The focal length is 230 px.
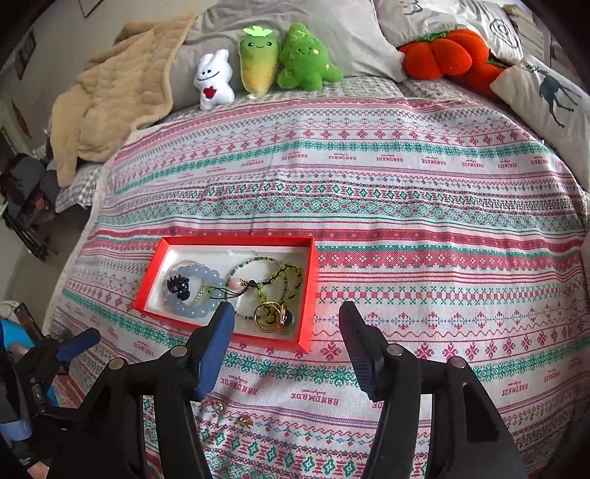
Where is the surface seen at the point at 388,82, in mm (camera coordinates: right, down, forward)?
(295, -492, 488)

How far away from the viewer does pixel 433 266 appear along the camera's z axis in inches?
7.86

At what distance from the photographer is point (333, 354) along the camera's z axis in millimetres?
184

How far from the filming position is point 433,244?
0.209 m

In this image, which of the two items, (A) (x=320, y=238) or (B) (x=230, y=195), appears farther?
(B) (x=230, y=195)

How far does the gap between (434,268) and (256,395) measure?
0.212 meters

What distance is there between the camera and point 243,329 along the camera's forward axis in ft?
0.607

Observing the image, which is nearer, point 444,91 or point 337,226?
point 337,226

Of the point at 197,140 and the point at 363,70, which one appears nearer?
the point at 197,140

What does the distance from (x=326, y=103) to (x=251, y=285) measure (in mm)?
349

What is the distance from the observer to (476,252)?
0.190 metres

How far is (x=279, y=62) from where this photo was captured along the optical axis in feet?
1.492

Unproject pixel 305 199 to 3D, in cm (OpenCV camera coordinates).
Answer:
(2.1, -6.0, 27.3)

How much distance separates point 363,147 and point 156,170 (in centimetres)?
42.5

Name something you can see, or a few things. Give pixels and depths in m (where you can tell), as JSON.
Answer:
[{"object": "red box", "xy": [306, 295], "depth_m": 0.170}, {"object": "gold rings", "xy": [271, 313]}]

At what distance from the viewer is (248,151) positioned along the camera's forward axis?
1.198 ft

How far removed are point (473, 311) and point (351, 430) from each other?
0.532ft

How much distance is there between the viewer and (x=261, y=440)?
15.2cm
